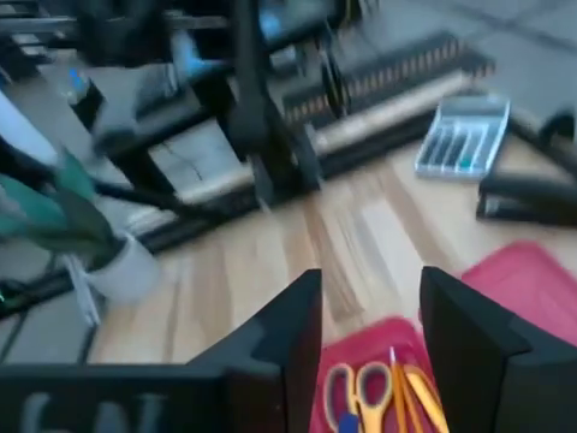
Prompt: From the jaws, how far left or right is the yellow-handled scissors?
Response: 29 mm to the right.

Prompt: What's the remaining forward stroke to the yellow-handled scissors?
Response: 188 mm.

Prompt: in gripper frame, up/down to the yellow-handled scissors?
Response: 247 mm down.

